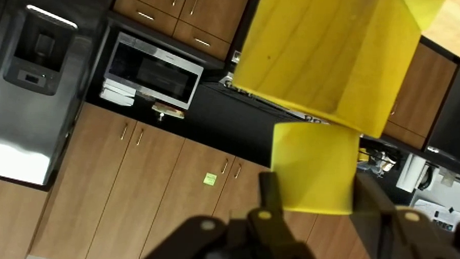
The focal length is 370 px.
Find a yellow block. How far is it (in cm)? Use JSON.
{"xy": [314, 147], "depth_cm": 15.7}
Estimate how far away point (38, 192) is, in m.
2.30
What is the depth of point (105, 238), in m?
2.56
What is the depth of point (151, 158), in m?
2.58
